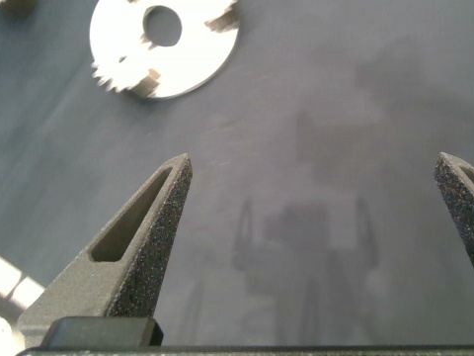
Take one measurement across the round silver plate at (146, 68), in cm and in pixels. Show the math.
True size ≈ 14.5 cm
Edge pixels: (91, 48), (232, 48)
Size in pixels = 232 − 91 = 141 px
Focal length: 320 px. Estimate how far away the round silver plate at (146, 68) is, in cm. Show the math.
Depth = focal length × true size / size in pixels = 320 × 14.5 / 141 = 32.9 cm
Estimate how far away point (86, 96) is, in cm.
32.8
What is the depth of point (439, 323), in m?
0.290
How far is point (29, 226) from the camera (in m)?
0.319
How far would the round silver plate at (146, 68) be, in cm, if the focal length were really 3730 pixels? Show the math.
Depth = focal length × true size / size in pixels = 3730 × 14.5 / 141 = 383.6 cm
